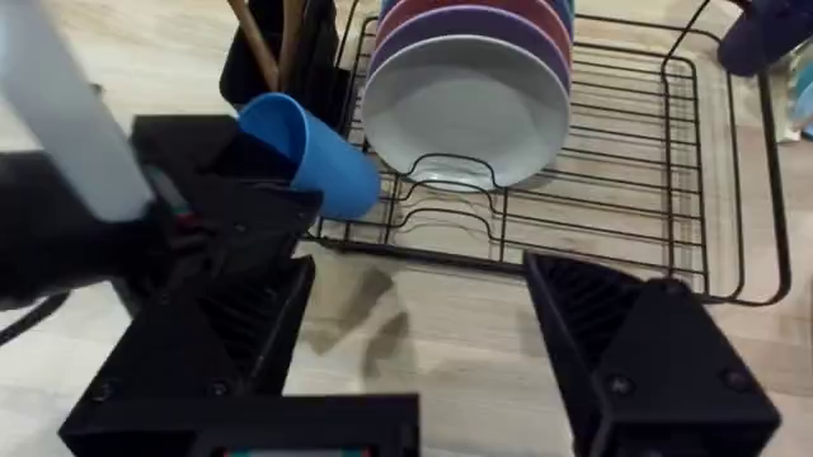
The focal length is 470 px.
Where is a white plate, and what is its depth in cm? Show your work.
Pixel: (470, 107)
Edge pixels: (362, 113), (569, 113)
Size in the image = 569 − 362 = 207 px
Physical size ≈ 17.0 cm
Depth = focal length × physical size ÷ size in the image = 470 × 17.0 ÷ 207 = 38.6 cm
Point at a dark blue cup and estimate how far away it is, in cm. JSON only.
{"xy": [762, 32], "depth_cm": 45.6}
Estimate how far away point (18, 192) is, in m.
0.15
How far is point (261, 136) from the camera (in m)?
0.32
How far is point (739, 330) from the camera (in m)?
0.43
